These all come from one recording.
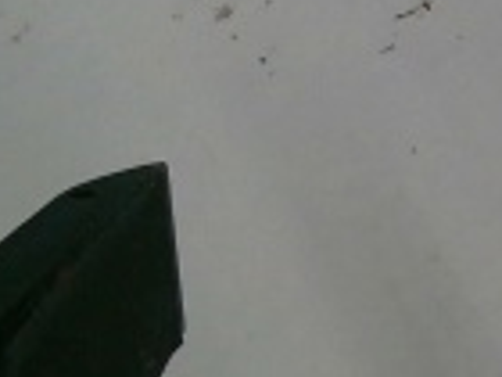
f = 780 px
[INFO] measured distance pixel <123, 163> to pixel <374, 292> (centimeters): 8.9
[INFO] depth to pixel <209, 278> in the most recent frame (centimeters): 24.1
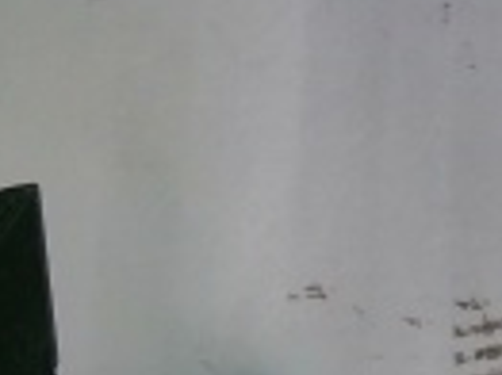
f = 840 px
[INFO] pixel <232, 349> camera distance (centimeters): 35.8
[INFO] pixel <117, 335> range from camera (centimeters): 36.1
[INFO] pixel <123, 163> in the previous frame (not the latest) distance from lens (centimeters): 25.8
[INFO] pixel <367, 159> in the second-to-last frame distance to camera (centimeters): 24.2
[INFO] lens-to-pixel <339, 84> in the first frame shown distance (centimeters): 25.2
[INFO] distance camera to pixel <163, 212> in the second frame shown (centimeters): 36.8
